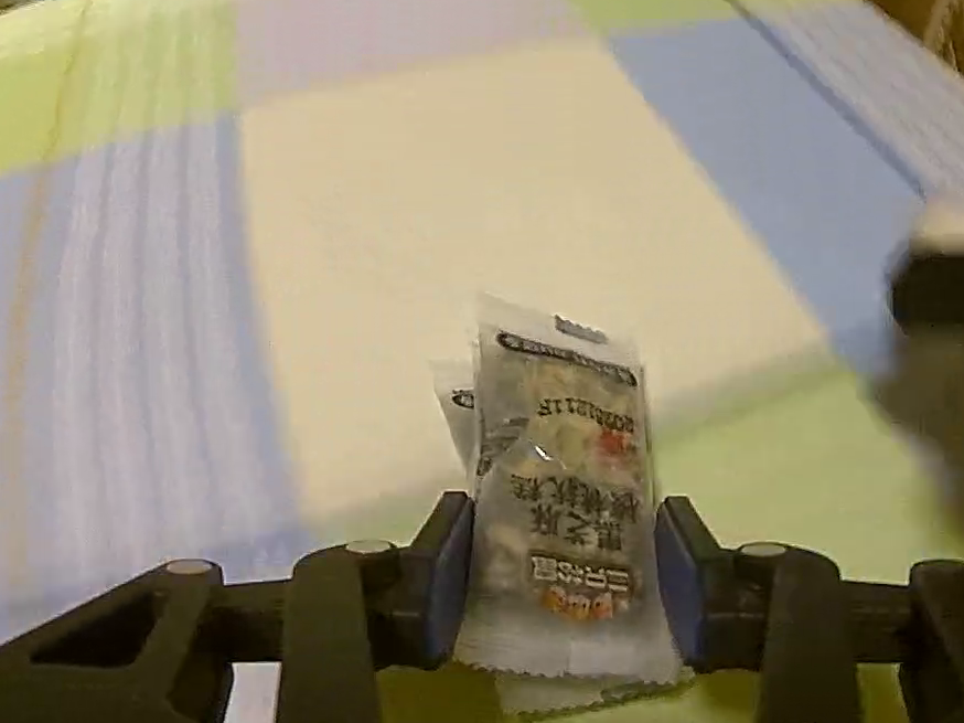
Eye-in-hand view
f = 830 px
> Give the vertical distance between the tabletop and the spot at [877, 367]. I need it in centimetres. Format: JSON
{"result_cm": 0.0}
